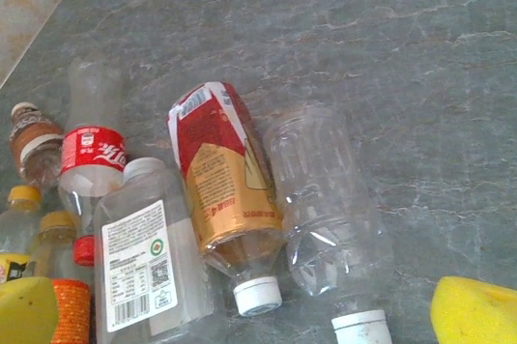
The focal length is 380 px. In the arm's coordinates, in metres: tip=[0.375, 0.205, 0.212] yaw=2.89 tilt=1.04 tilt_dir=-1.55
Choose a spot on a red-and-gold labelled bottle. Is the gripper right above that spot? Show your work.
Red-and-gold labelled bottle: at (224, 185)
Where the gripper would land: (352, 337)
Offset right in the picture: about -0.072 m
Offset up in the picture: about 0.098 m
Picture right, in the arm's axes = (cos(yaw), sin(yaw)) = (cos(2.89), sin(2.89)) = (-0.969, 0.249)
Picture up, in the arm's axes = (-sin(yaw), cos(yaw)) = (-0.249, -0.969)
Move = offset right * picture right + offset up * picture up = -0.072 * (-0.969, 0.249) + 0.098 * (-0.249, -0.969) = (0.045, -0.113) m
Target = tip + move = (0.375, 0.205) + (0.045, -0.113) = (0.420, 0.092) m
Distance to move = sqrt(0.045^2 + (-0.113)^2) = 0.122 m
Lined up (within 0.02 m)? 0.122 >= 0.02, so no
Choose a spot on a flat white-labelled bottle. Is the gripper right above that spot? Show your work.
Flat white-labelled bottle: at (147, 262)
Where the gripper would land: (352, 337)
Offset right in the picture: about -0.142 m
Offset up in the picture: about 0.054 m
Picture right, in the arm's axes = (cos(yaw), sin(yaw)) = (cos(2.89), sin(2.89)) = (-0.969, 0.249)
Picture up, in the arm's axes = (-sin(yaw), cos(yaw)) = (-0.249, -0.969)
Move = offset right * picture right + offset up * picture up = -0.142 * (-0.969, 0.249) + 0.054 * (-0.249, -0.969) = (0.124, -0.088) m
Target = tip + move = (0.375, 0.205) + (0.124, -0.088) = (0.499, 0.117) m
Distance to move = sqrt(0.124^2 + (-0.088)^2) = 0.152 m
Lined up (within 0.02 m)? 0.152 >= 0.02, so no
